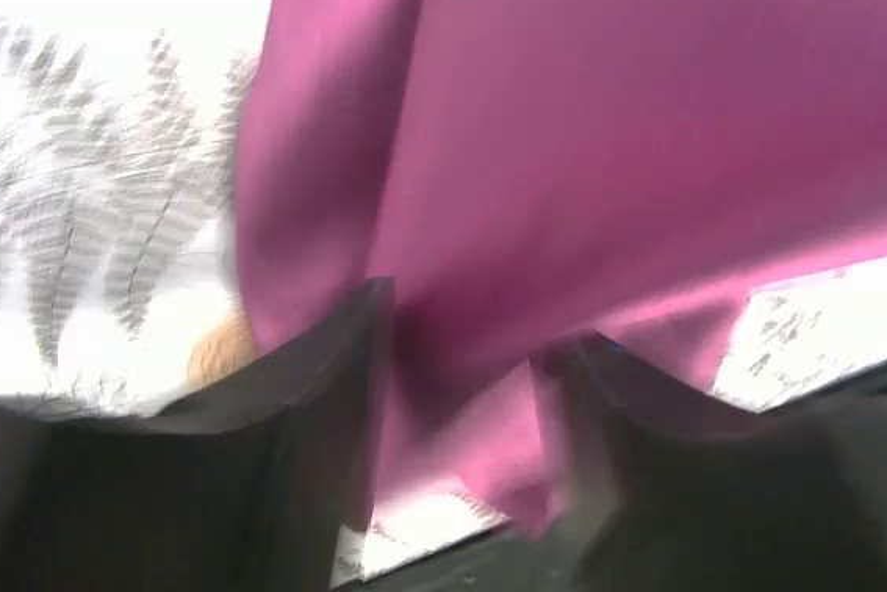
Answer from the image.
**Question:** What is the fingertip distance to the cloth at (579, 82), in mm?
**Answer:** 57 millimeters.

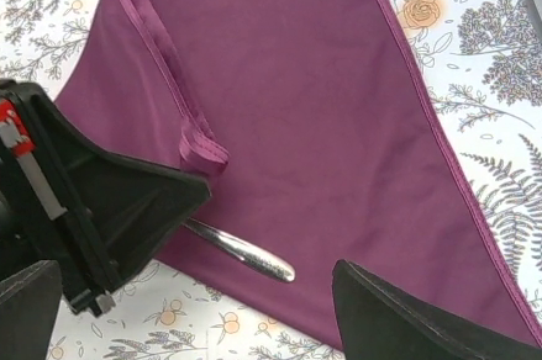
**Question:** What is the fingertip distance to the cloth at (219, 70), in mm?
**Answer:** 271 millimeters.

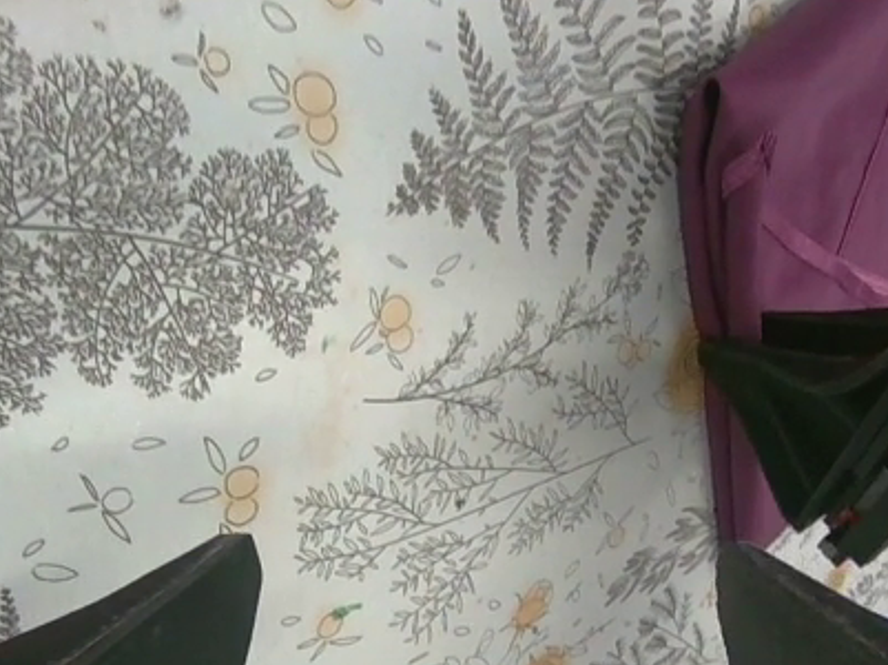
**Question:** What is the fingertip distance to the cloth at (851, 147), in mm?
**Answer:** 302 millimeters.

